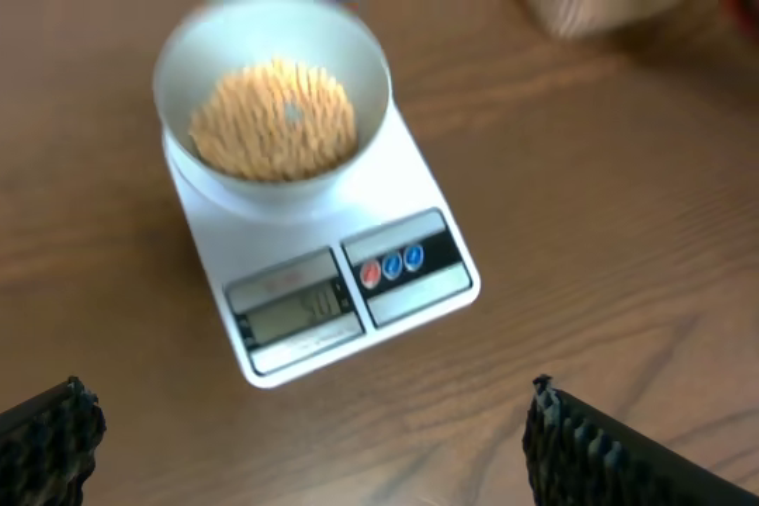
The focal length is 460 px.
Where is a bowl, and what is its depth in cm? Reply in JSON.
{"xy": [239, 33], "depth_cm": 25.6}
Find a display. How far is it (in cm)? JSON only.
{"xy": [308, 307], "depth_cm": 26.5}
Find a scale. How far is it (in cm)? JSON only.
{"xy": [336, 262], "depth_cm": 27.3}
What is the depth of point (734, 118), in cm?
34.6
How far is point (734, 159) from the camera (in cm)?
33.5
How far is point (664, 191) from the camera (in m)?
0.323
